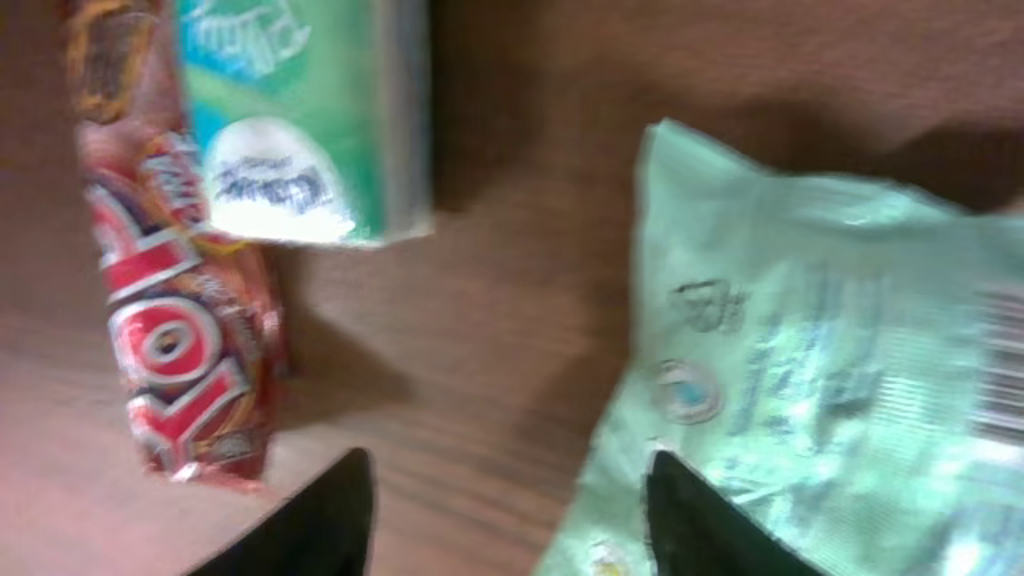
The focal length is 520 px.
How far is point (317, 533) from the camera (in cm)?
6.8
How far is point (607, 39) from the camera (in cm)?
11.6
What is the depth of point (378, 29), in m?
0.101
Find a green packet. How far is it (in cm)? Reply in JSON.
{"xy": [304, 69], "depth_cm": 10.2}
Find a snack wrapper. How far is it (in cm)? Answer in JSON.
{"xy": [194, 301], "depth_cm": 14.3}
